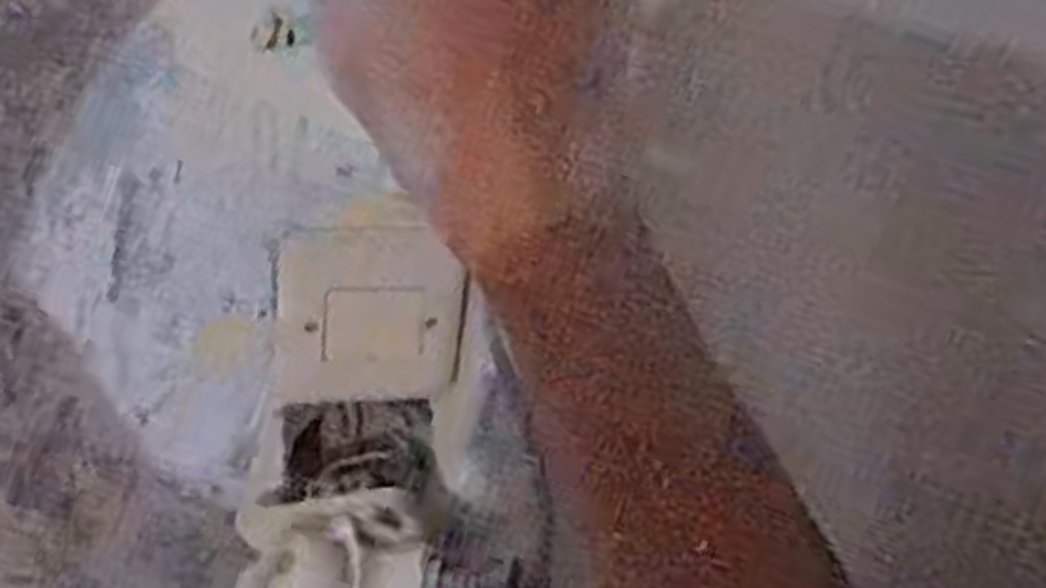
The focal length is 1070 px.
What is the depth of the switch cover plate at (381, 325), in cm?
45.5
